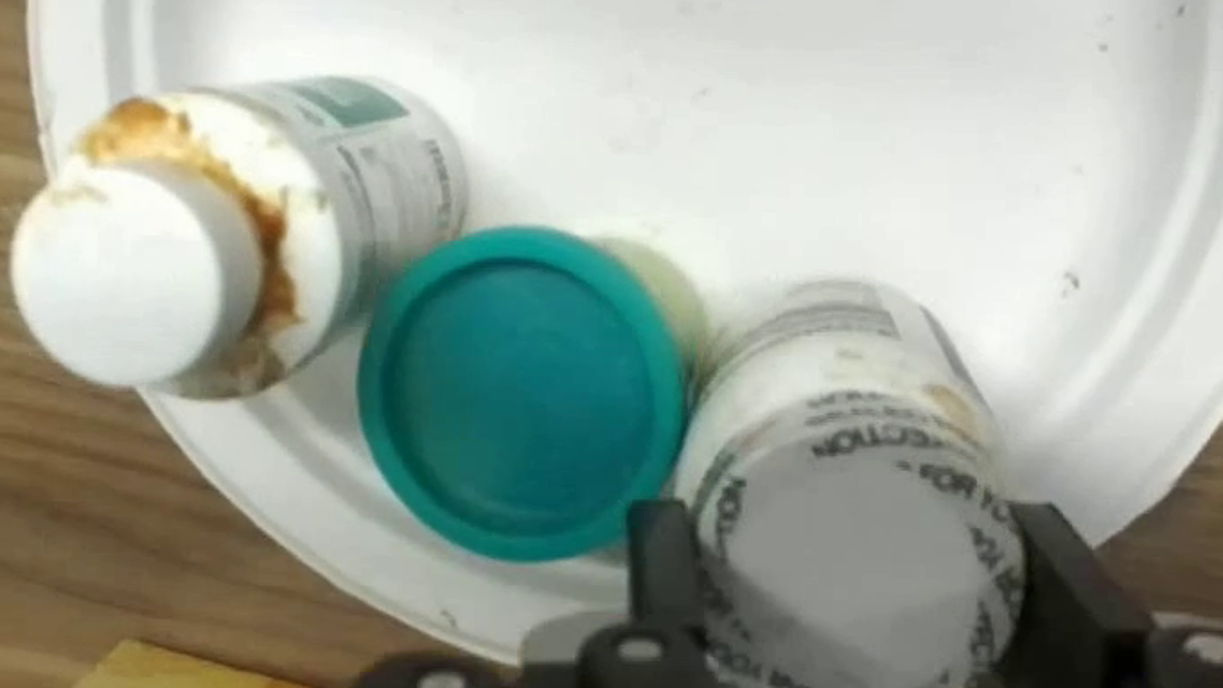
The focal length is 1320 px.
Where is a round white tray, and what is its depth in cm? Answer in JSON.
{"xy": [902, 18], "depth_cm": 22.8}
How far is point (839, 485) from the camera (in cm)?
15.2
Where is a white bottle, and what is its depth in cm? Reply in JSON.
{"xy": [239, 203], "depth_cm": 17.0}
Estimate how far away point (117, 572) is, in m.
0.28
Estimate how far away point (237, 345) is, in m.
0.17
